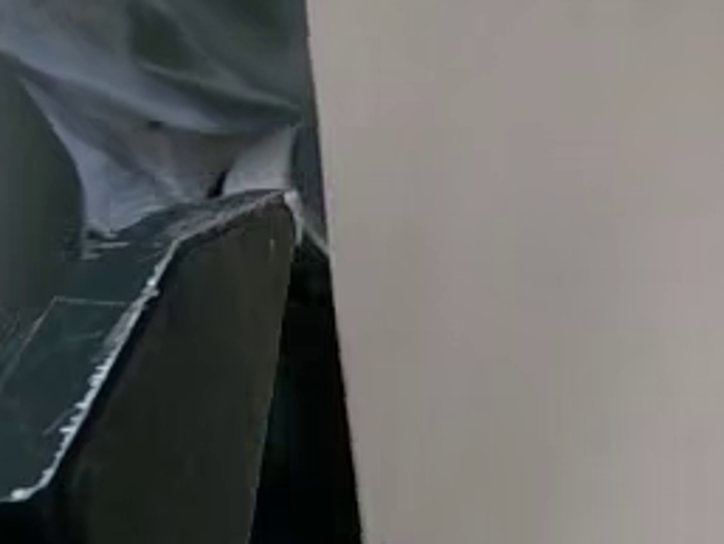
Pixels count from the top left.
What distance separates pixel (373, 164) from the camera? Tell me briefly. Pixel (373, 164) is at a depth of 0.304m.
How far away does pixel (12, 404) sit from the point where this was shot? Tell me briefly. In camera coordinates, pixel (12, 404) has a depth of 0.067m.
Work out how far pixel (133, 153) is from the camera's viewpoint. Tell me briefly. Seen from the camera, pixel (133, 153) lies at a depth of 0.911m.
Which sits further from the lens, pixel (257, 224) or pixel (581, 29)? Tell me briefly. Of pixel (581, 29) and pixel (257, 224), the one sitting further away is pixel (581, 29).
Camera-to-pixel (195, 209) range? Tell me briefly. From where the picture was taken, pixel (195, 209) is about 0.092m away.
